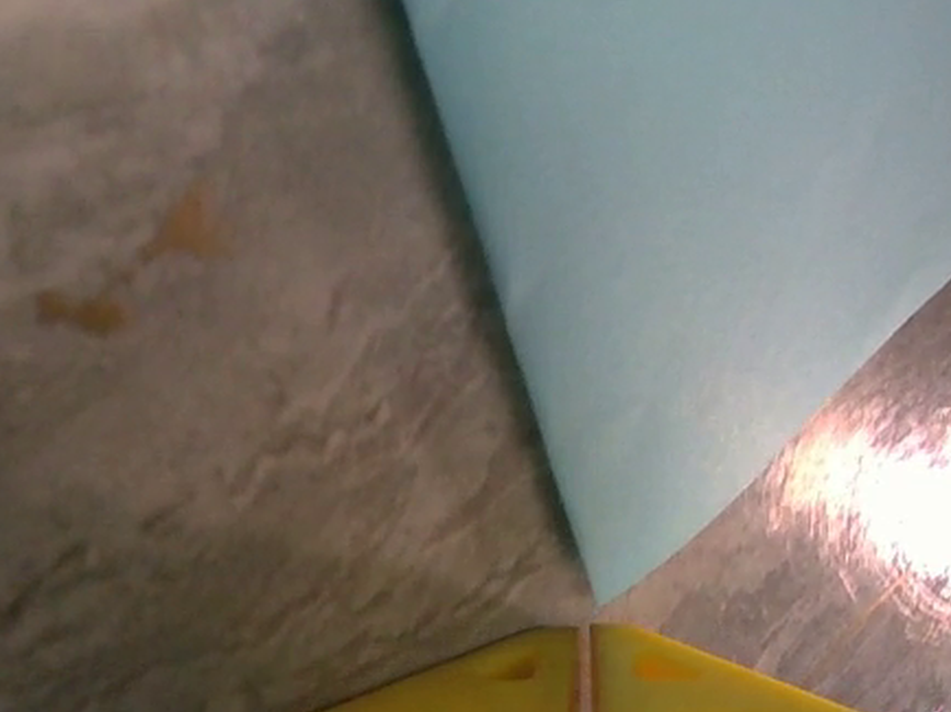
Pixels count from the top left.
How far is the paper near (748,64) beyond where the jaws currently end, along the gripper axis in mm? Answer in JSON.
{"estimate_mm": 14}
Tell me the sideways distance I'd have to cover to line up with the paper. Answer in mm. Answer in JSON. Use signs: + is left.
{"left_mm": -15}
